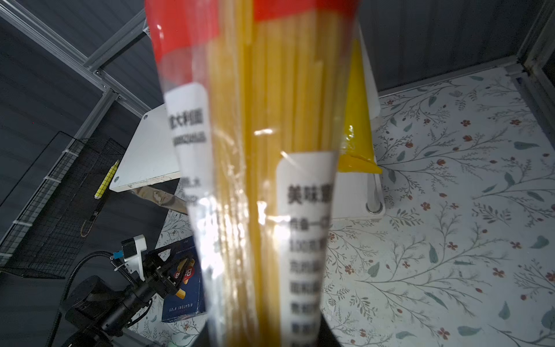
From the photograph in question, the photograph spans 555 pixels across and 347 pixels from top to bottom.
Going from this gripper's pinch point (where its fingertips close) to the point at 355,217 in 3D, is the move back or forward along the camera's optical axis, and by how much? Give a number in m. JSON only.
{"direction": "forward", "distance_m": 0.321}

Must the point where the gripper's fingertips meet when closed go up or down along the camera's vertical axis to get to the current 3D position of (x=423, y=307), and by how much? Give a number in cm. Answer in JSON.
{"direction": "down", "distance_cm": 18.4}

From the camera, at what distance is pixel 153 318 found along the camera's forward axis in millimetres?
631

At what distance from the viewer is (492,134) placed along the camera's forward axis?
0.414 m

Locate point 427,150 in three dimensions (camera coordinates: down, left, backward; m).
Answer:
(-0.043, -0.382, -0.460)

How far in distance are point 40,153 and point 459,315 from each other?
1068 mm

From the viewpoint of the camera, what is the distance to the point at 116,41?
58.6 centimetres

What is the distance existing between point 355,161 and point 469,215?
0.398 metres

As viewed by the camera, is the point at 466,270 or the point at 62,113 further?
the point at 62,113

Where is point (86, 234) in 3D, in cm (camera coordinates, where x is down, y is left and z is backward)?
(17.2, 51.1, -54.8)

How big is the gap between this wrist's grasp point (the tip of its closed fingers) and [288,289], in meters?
0.051

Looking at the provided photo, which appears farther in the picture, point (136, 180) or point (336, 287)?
point (336, 287)

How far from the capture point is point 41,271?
0.513 meters

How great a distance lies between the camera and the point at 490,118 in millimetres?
427

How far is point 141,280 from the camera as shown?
447 millimetres

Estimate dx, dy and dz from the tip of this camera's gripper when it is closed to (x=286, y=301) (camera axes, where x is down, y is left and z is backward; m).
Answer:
(-0.019, -0.006, 0.045)

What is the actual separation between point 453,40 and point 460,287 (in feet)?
1.697

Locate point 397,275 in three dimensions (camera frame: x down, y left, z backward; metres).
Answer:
(0.199, -0.261, -0.387)

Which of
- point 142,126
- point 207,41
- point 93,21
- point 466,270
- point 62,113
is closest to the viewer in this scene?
point 207,41

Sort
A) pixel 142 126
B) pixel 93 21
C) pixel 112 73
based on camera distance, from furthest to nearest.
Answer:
pixel 112 73 > pixel 93 21 > pixel 142 126

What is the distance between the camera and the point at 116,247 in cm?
72.2

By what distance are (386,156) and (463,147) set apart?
0.481 feet

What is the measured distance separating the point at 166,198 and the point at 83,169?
40.1 centimetres

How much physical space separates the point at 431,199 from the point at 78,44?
1.089 m

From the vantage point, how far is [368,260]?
0.421 meters

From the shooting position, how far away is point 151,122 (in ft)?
1.466
